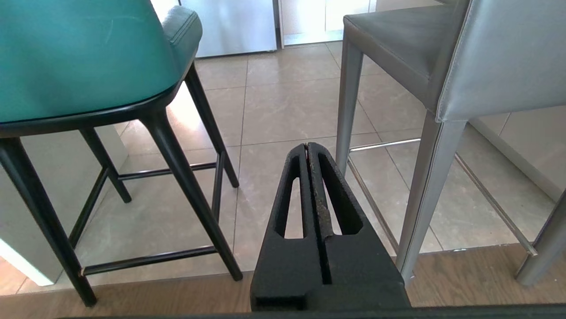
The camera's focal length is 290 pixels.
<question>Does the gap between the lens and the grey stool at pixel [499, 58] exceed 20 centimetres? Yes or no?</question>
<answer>yes</answer>
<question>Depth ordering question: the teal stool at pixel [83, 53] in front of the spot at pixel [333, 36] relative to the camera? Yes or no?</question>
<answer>yes</answer>
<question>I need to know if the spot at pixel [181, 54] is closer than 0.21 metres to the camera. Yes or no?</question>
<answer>no</answer>
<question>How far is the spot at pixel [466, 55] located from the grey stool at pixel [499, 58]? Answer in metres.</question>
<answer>approximately 0.043 metres</answer>
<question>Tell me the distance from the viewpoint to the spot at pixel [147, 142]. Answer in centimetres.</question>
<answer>approximately 133.6 centimetres</answer>
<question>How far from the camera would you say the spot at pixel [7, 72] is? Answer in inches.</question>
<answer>approximately 14.0 inches</answer>
